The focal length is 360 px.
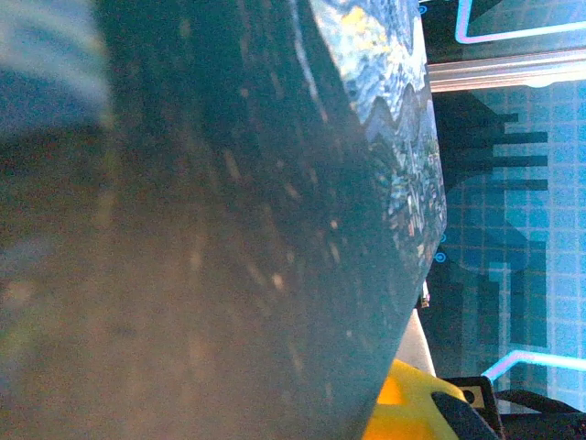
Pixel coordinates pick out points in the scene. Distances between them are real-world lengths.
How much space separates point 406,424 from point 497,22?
2.221 feet

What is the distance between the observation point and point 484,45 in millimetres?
606

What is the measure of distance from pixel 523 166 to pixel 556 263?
0.175m

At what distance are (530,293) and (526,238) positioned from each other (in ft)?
0.306

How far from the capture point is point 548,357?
575 millimetres

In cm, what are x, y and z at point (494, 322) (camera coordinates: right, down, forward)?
(34.8, 17.7, 60.9)

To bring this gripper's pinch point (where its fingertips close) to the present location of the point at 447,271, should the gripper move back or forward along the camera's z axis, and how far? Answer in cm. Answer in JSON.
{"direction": "forward", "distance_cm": 55.4}

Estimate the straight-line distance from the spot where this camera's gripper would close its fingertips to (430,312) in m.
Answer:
0.622

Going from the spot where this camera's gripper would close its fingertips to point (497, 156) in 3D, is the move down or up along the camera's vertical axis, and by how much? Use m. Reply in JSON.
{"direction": "up", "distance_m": 0.150}

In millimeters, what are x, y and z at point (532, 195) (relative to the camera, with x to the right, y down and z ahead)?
(419, -42, 618)

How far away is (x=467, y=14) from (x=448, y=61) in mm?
121

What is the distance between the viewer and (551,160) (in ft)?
2.020

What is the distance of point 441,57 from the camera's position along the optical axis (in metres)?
0.650

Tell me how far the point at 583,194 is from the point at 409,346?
1.959ft

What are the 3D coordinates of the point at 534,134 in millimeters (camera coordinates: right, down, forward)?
(432, -152, 631)

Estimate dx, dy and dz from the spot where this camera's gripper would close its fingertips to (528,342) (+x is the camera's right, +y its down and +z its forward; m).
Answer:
(0.392, 0.170, 0.495)

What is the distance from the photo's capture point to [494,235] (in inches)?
24.76

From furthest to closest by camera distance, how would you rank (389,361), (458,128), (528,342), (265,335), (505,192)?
(458,128), (505,192), (528,342), (389,361), (265,335)

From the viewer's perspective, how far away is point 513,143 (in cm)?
64.0

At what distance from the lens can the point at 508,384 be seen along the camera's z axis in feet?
1.930

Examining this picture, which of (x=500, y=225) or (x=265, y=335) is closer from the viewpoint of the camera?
(x=265, y=335)

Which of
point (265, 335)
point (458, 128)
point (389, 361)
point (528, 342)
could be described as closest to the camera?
point (265, 335)

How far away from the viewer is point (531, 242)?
1.995 ft

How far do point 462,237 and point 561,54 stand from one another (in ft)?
1.153

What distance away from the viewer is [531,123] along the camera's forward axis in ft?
2.080

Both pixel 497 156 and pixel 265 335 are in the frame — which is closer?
pixel 265 335

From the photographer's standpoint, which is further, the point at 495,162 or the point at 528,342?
the point at 495,162
